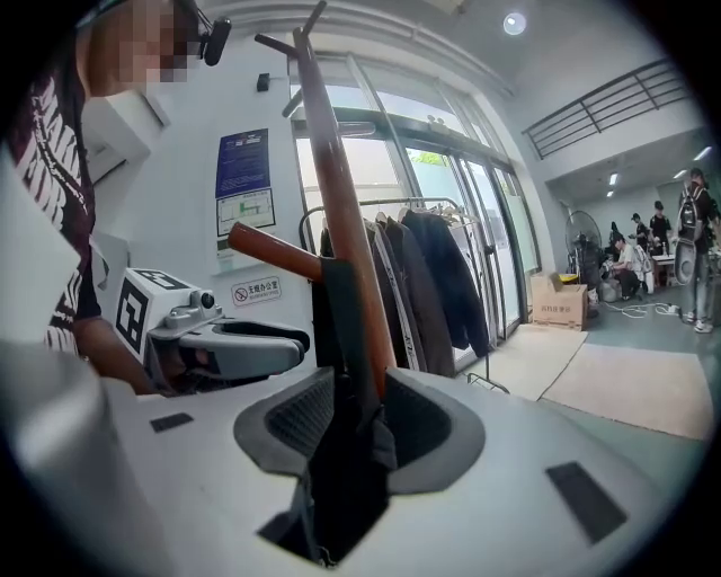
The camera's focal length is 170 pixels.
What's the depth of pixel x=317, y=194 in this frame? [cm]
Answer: 115.8 cm
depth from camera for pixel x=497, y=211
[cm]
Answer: 182.0 cm
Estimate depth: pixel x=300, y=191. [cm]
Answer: 78.7 cm
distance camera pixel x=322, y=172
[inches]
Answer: 5.3 in
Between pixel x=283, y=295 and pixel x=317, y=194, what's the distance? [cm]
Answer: 83.1 cm
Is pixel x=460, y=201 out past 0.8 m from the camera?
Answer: Yes
